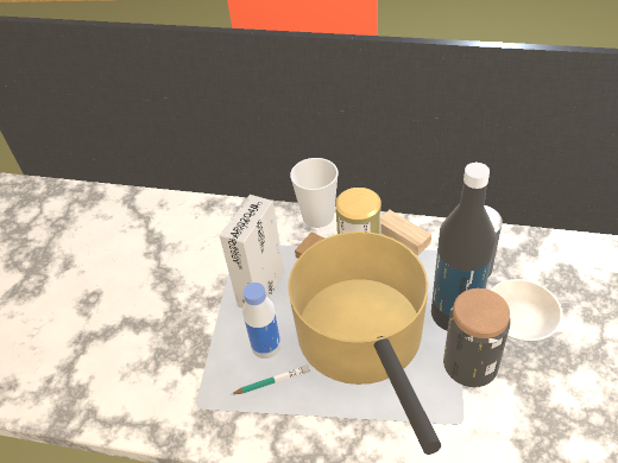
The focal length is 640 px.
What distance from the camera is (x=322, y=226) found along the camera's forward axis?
1146 mm

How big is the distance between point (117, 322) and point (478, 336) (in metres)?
0.572

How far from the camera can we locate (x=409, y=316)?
3.274 ft

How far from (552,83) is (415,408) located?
799mm

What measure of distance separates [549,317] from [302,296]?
381 mm

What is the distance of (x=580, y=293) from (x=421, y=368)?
29.5 centimetres

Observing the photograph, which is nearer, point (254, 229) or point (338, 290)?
point (254, 229)

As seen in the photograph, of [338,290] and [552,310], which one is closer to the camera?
[552,310]

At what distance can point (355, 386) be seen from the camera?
928 mm

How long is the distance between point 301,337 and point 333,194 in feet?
0.924

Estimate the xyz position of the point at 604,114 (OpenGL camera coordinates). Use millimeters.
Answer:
(604, 239, -1278)

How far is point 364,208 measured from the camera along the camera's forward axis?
40.07 inches

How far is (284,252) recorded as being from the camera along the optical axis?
3.653 feet

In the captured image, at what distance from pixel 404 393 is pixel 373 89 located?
30.33 inches

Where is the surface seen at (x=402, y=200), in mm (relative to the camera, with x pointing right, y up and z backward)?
(233, 78, -1578)

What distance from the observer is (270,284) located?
3.399ft

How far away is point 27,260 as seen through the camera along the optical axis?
3.761 feet

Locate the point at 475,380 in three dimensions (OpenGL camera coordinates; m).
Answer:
(0.234, -0.209, -0.891)

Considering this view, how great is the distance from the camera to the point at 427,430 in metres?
0.725

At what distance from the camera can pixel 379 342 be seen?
841 millimetres
